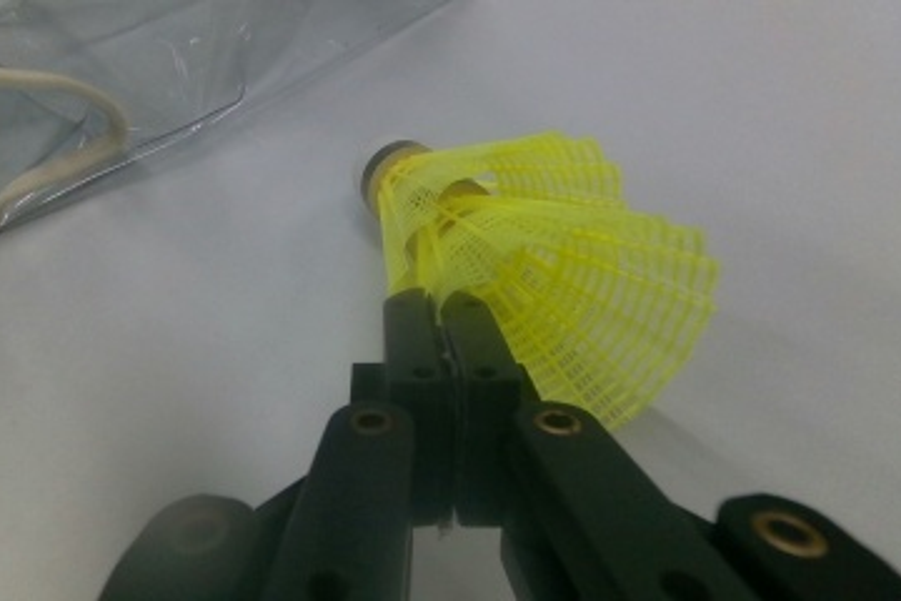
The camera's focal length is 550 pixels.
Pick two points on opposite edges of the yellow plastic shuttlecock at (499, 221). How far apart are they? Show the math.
Real span ≈ 9.8 cm
Edges: (391, 146), (689, 354)
Span in the image = √((689 - 391)² + (354 - 146)²) = 363 px
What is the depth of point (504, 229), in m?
0.115
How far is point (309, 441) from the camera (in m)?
0.143
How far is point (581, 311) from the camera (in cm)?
12.9
